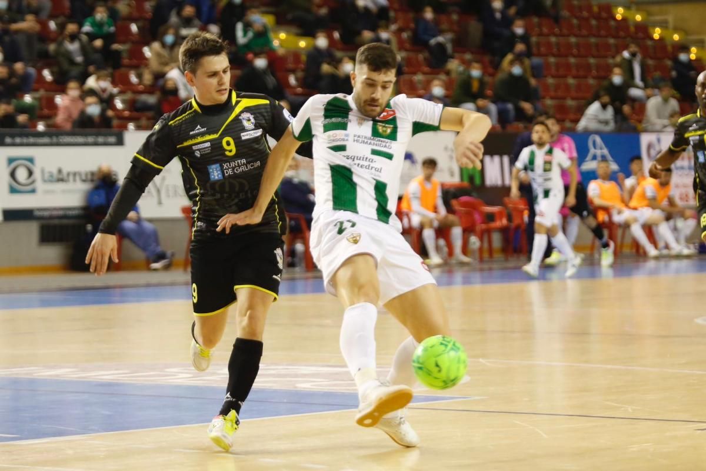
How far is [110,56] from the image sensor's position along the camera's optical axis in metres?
23.6

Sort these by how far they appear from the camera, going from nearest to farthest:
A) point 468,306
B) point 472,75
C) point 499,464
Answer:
1. point 499,464
2. point 468,306
3. point 472,75

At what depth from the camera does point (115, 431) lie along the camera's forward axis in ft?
21.8

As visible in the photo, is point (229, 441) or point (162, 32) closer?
point (229, 441)

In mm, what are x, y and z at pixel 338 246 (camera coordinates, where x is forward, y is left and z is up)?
(6168, 71, -53)

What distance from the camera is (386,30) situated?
27219mm

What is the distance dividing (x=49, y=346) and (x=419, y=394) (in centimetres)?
441

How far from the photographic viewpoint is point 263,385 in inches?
333

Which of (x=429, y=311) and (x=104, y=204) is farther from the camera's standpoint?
(x=104, y=204)

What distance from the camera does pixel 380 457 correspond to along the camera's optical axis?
230 inches

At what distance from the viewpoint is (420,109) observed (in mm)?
6559

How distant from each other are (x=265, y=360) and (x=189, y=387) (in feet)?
4.88

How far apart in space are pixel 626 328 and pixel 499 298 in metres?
3.77

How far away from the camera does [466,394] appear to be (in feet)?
25.8

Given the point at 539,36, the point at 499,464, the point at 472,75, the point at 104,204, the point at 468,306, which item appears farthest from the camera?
the point at 539,36

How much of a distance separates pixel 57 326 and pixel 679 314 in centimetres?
642

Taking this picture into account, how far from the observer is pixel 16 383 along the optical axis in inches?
344

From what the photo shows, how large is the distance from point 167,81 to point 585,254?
9949 mm

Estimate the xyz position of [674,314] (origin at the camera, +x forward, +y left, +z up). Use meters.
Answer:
(13.11, -3.35, -0.82)

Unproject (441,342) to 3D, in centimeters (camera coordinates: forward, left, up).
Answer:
(577, -41, -49)

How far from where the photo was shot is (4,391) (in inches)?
329

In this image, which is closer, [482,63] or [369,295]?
[369,295]

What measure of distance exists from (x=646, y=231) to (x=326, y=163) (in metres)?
21.7
